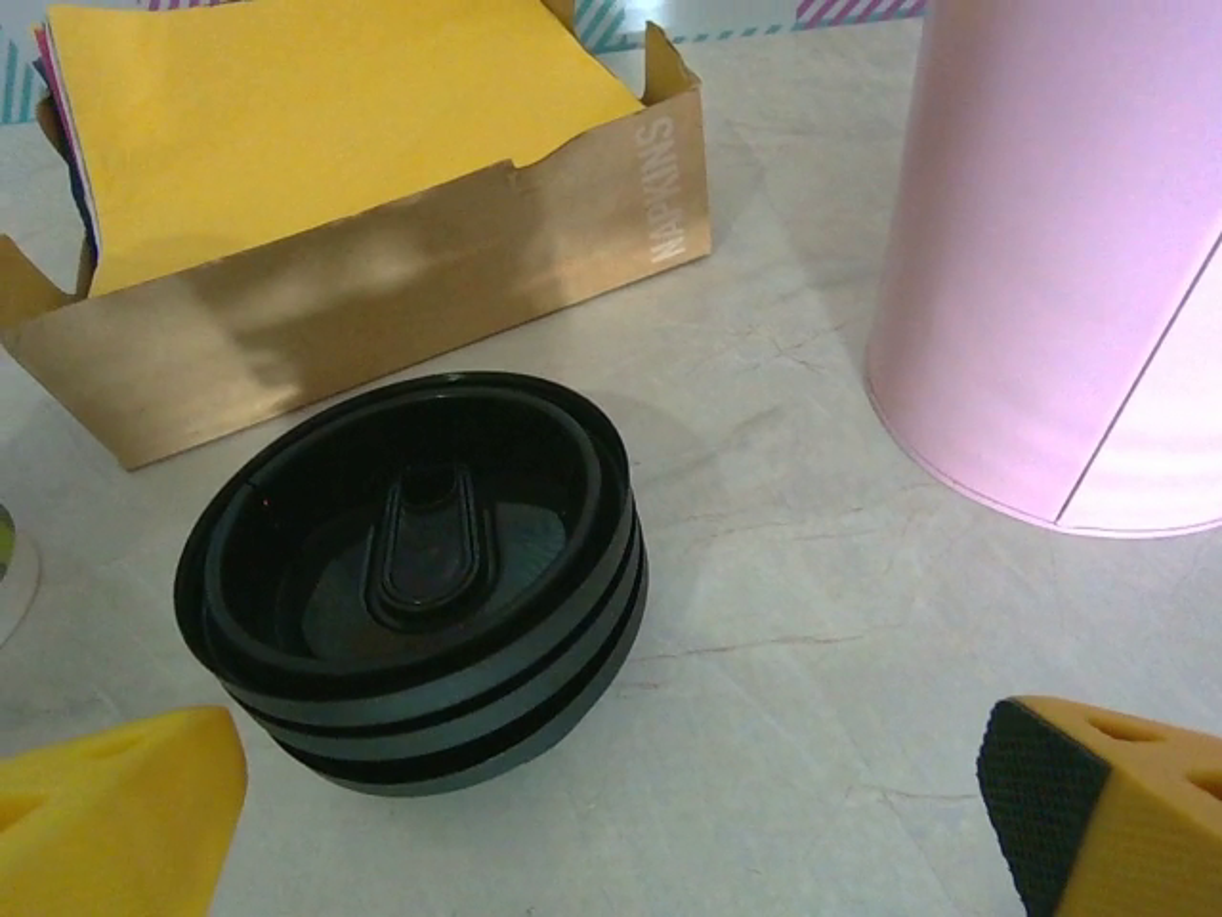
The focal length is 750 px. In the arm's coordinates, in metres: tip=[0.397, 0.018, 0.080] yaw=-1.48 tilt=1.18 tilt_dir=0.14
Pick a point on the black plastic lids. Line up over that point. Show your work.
Black plastic lids: at (411, 574)
Where the gripper would land: (658, 872)
Error right in the image ~ -0.048 m
Error up in the image ~ 0.051 m
Image right, in the arm's axes = (cos(yaw), sin(yaw)) = (cos(-1.48), sin(-1.48)) = (0.091, -0.996)
Image up, in the arm's axes = (-sin(yaw), cos(yaw)) = (0.996, 0.091)
Move = error right * image right + error up * image up = -0.048 * (0.091, -0.996) + 0.051 * (0.996, 0.091) = (0.046, 0.052) m
New position = tip + move = (0.397, 0.018) + (0.046, 0.052) = (0.443, 0.070) m
Distance to move = sqrt(0.046**2 + 0.052**2) = 0.069 m
Lined up before the move (within 0.02 m)? 0.069 >= 0.02, so no
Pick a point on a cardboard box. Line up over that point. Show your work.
Cardboard box: at (382, 325)
Where the gripper would land: (658, 872)
Error right in the image ~ -0.075 m
Error up in the image ~ 0.146 m
Image right, in the arm's axes = (cos(yaw), sin(yaw)) = (cos(-1.48), sin(-1.48)) = (0.091, -0.996)
Image up, in the arm's axes = (-sin(yaw), cos(yaw)) = (0.996, 0.091)
Move = error right * image right + error up * image up = -0.075 * (0.091, -0.996) + 0.146 * (0.996, 0.091) = (0.139, 0.088) m
New position = tip + move = (0.397, 0.018) + (0.139, 0.088) = (0.536, 0.106) m
Distance to move = sqrt(0.139**2 + 0.088**2) = 0.165 m
Lined up before the move (within 0.02 m)? 0.165 >= 0.02, so no
